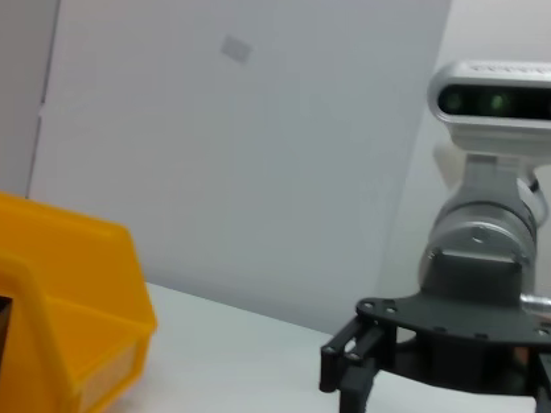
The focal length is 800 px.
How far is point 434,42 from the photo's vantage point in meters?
0.852

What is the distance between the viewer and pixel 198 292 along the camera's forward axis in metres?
0.912

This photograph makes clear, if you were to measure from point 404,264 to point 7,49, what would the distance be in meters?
2.411

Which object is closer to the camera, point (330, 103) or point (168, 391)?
point (168, 391)

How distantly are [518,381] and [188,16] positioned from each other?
60.1 cm

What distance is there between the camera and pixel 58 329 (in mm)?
537

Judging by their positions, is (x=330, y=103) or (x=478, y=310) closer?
(x=478, y=310)

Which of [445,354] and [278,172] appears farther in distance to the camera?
[278,172]

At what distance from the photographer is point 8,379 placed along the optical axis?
41.8 centimetres

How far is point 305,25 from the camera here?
33.94 inches

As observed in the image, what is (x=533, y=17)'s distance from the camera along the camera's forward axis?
254.2cm

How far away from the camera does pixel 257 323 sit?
0.822m

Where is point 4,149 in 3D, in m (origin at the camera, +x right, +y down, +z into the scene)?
(-0.289, -0.061, 0.851)

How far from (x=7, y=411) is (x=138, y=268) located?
143 mm

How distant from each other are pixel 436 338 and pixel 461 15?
7.640 feet

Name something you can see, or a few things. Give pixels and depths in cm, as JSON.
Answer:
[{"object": "trash can", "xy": [19, 310], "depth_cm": 40.8}]

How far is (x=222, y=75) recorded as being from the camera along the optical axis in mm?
879

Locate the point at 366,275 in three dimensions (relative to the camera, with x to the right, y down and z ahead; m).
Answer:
(0.100, 0.075, 0.886)
